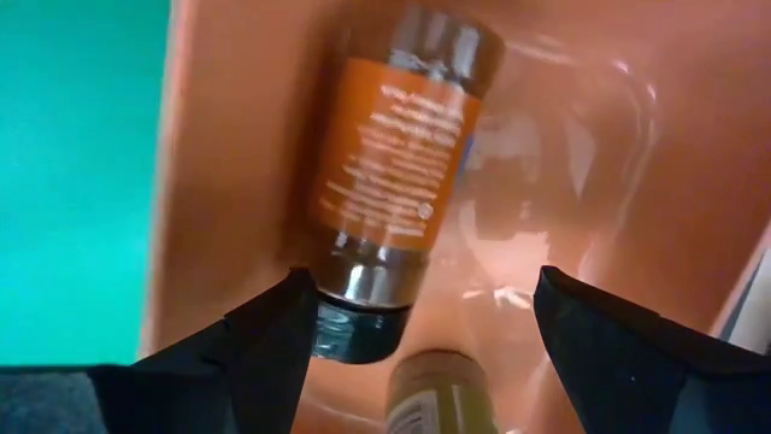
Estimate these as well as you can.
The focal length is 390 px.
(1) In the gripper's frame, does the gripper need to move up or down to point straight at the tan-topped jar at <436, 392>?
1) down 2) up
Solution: 1) down
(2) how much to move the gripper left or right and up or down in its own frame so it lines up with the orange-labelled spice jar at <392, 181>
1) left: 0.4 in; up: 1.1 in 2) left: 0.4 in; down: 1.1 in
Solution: 1) left: 0.4 in; up: 1.1 in
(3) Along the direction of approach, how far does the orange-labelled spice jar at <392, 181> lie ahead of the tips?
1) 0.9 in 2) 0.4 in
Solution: 2) 0.4 in
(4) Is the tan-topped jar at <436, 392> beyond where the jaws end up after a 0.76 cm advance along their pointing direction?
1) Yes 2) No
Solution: 1) Yes
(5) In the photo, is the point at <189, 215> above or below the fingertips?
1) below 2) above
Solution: 2) above
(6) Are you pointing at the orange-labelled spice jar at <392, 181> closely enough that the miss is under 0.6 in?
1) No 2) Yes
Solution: 1) No
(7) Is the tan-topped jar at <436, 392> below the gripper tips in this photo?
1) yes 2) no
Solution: 1) yes
